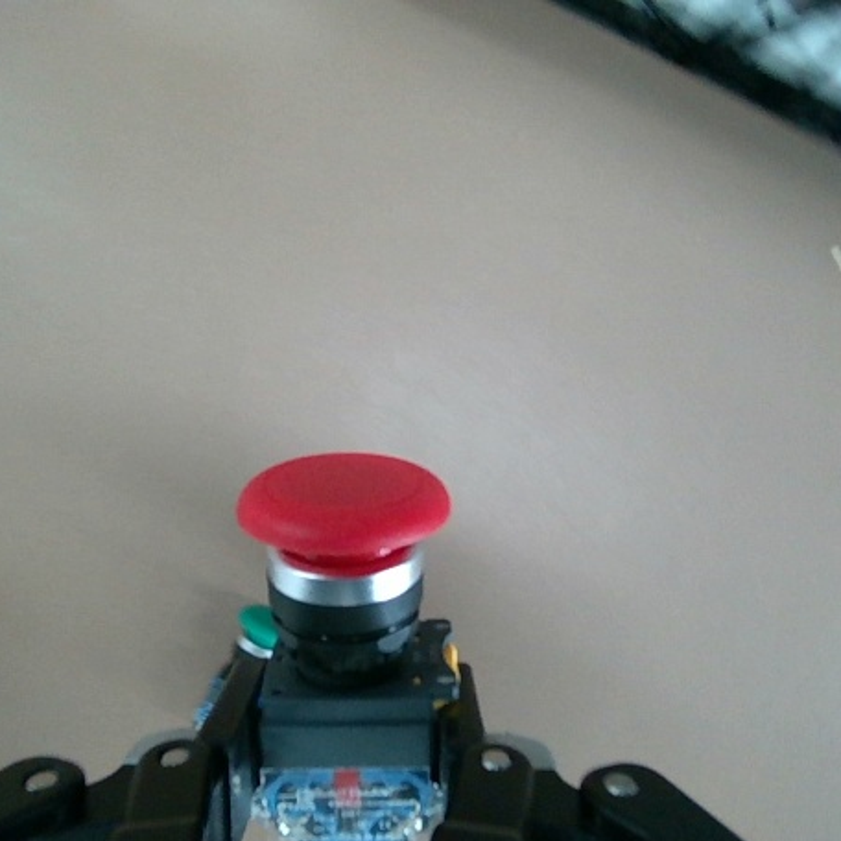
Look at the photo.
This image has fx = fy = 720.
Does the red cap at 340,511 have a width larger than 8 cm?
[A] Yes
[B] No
[B]
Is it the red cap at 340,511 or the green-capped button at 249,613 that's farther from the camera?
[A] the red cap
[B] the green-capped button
[B]
